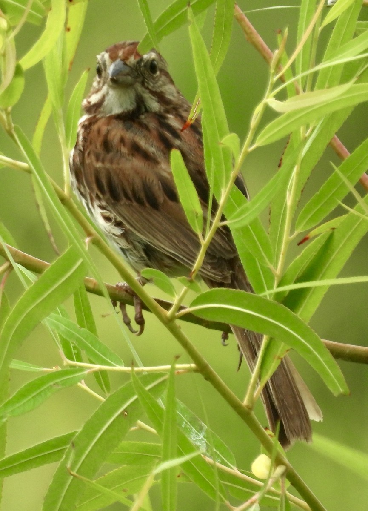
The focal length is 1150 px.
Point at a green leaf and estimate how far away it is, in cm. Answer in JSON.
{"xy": [211, 113], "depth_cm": 37.2}
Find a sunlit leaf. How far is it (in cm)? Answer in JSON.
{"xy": [271, 326], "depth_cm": 37.3}
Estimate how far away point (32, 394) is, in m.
0.395
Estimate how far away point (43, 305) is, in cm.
37.0
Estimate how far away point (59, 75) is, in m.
0.373
